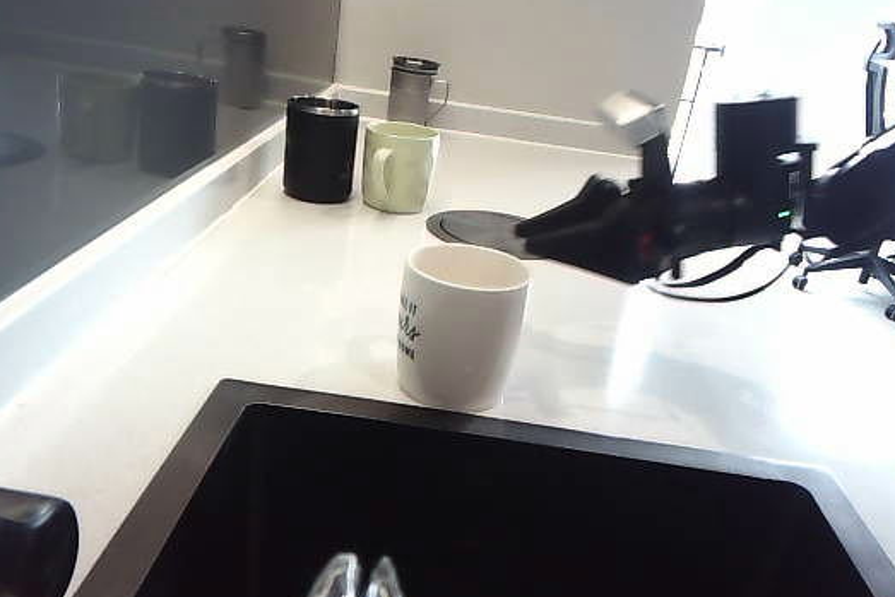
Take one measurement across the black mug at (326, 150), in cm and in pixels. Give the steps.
True size ≈ 8.0 cm
Opposite edges: (284, 147), (354, 153)
Apparent size = √((354 − 284)² + (153 − 147)²) = 70 px
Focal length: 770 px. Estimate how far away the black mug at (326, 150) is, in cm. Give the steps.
Distance from the camera = focal length × true size / apparent size = 770 × 8.0 / 70 = 88.0 cm
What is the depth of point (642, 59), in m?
1.34
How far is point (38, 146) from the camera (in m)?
0.48
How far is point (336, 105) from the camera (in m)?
0.91
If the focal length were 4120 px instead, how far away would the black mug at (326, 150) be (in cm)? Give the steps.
Distance from the camera = focal length × true size / apparent size = 4120 × 8.0 / 70 = 470.9 cm
